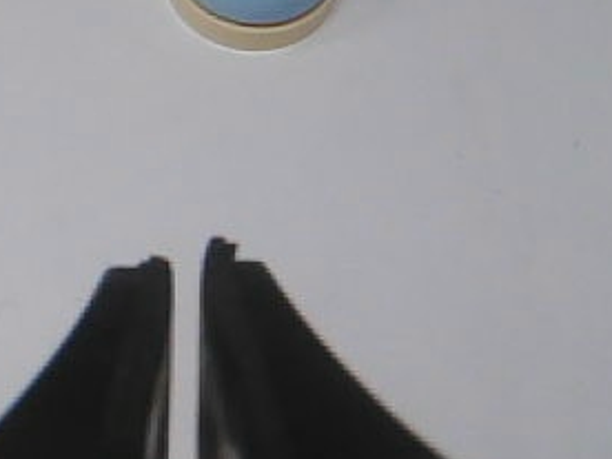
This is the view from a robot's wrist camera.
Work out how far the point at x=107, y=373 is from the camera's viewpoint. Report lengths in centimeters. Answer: 9.5 centimeters from the camera.
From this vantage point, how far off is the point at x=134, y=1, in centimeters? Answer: 37.7 centimeters or so.
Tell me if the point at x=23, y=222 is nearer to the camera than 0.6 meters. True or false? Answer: True.
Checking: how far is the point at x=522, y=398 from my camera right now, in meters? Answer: Depth: 0.351 meters.
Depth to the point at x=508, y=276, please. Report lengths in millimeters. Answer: Roughly 364 millimeters from the viewpoint.
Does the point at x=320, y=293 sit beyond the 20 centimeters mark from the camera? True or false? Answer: True.
